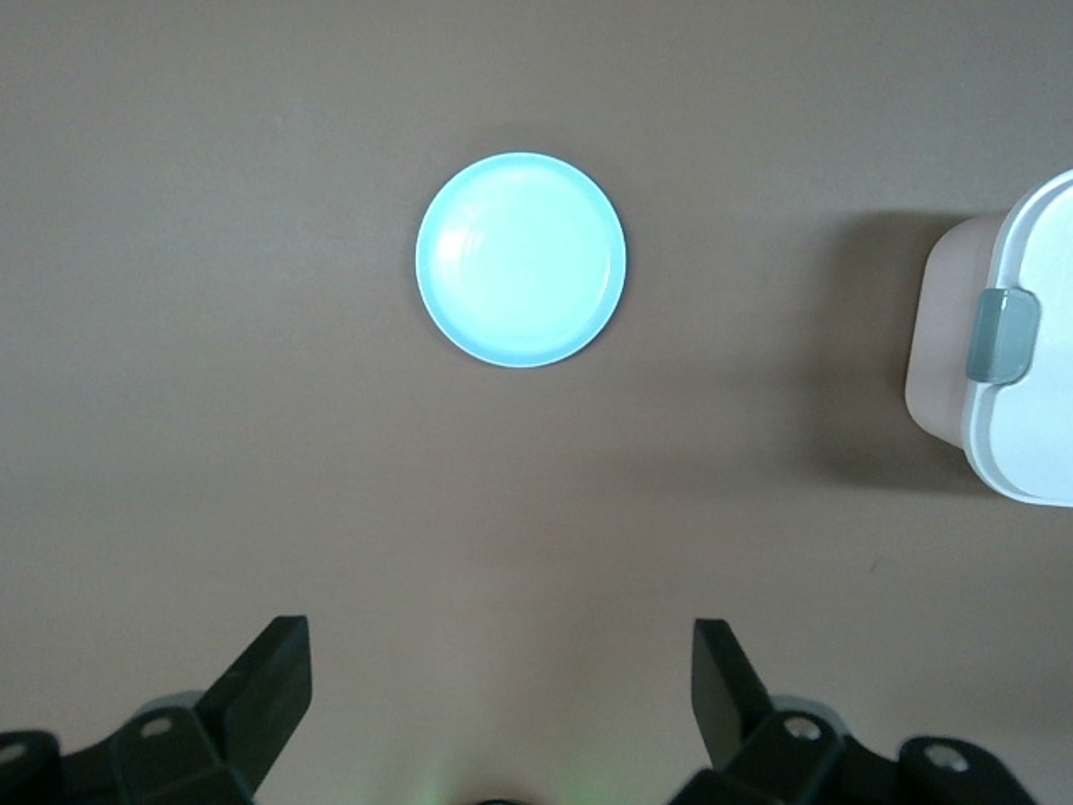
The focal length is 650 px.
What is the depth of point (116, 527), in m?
0.639
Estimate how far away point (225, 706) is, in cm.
11.4
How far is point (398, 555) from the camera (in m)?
0.642
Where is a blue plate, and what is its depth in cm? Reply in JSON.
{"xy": [520, 238], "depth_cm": 57.9}
